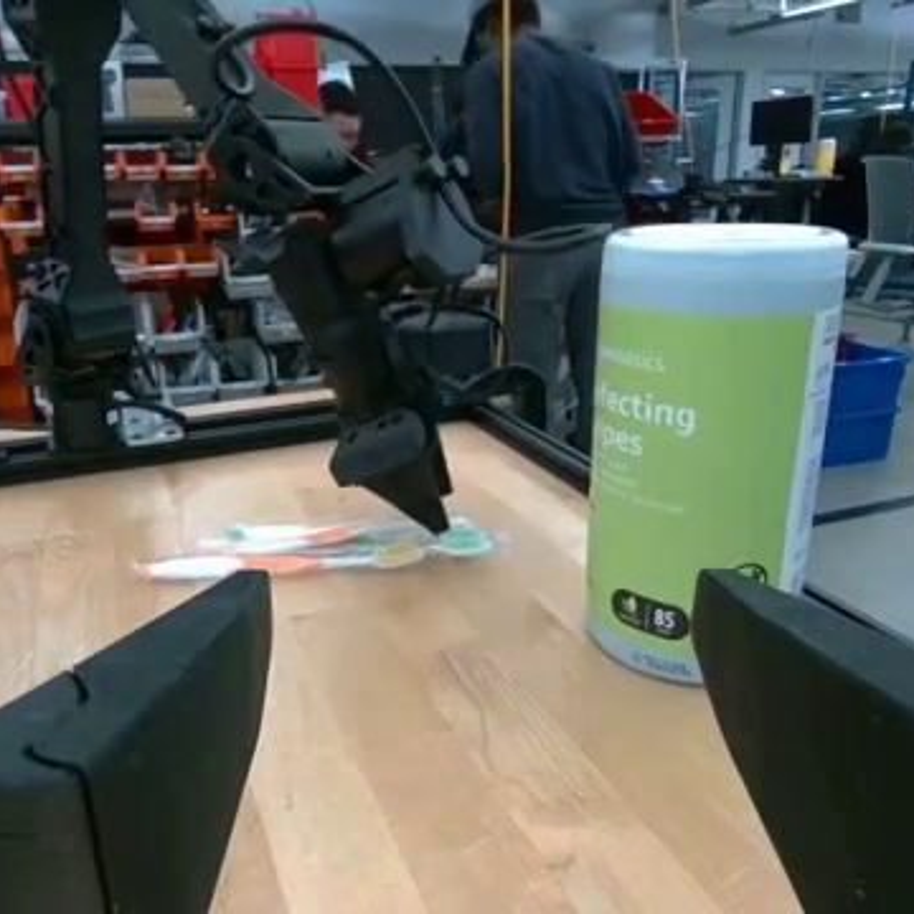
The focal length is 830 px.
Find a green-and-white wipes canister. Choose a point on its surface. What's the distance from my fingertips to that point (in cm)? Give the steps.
Where the fingertips would meet: at (477, 603), depth ≈ 10.9 cm
Green-and-white wipes canister: at (722, 293), depth ≈ 33.6 cm
Ahead = object depth - fingertip depth = 33.6 - 10.9 = 22.7 cm
Right of the fingertips ≈ 12.3 cm
Down from the fingertips ≈ -8.8 cm
Total distance = sqrt(ahead^2 + right^2 + down^2) = sqrt(22.7^2 + 12.3^2 + (-8.8)^2) = 27.3 cm
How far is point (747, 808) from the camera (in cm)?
33.0
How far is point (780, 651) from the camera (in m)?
0.085
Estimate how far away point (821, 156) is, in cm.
480.9
